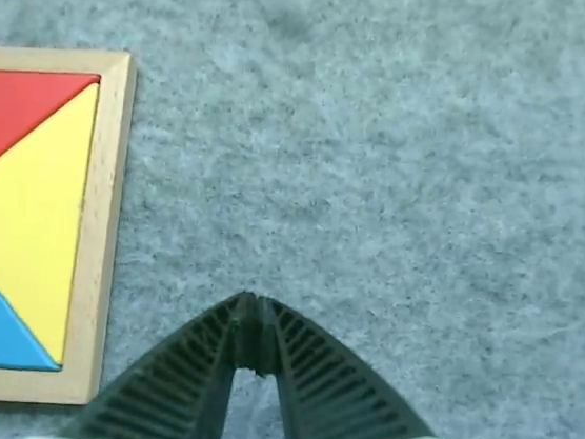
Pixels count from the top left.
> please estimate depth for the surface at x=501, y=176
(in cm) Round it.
16
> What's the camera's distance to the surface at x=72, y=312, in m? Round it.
0.15
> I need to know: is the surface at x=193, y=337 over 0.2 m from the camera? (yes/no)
No.
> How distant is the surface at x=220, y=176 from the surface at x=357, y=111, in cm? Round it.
5
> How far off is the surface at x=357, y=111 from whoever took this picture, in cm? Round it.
17
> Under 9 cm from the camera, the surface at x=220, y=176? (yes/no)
No.
